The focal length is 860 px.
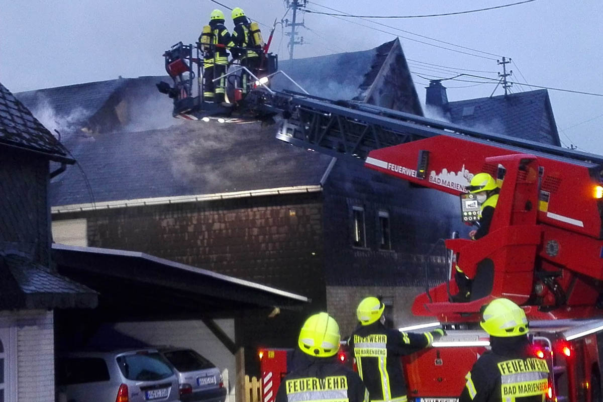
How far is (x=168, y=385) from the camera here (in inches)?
495

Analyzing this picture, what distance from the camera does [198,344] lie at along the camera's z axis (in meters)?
17.4

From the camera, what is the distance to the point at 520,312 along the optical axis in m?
5.45

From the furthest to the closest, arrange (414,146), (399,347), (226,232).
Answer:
1. (226,232)
2. (414,146)
3. (399,347)

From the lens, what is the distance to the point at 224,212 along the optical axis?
1911 centimetres

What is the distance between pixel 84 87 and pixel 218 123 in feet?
26.8

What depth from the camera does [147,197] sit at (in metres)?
19.6

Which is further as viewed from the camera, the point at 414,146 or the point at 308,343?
the point at 414,146

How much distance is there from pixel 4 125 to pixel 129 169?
10098mm

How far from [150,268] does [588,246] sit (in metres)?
6.41

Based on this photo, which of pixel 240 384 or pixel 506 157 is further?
pixel 240 384

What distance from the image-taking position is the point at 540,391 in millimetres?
5363

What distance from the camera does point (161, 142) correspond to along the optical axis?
2167cm

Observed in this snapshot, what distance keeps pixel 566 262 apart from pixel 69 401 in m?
7.64

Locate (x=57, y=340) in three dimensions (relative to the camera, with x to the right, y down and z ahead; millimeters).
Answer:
(-4745, 2722, 16688)

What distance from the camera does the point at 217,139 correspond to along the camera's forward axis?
21.2 m

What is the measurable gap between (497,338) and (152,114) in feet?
77.1

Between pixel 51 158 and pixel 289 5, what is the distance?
26819mm

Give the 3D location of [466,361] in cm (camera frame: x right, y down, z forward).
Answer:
(137, 133, 711)

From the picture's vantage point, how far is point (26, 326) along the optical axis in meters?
10.5

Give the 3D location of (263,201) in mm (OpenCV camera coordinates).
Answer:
(-828, 16, 18734)

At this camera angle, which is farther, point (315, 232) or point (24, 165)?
point (315, 232)

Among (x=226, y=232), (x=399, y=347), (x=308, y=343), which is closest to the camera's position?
(x=308, y=343)
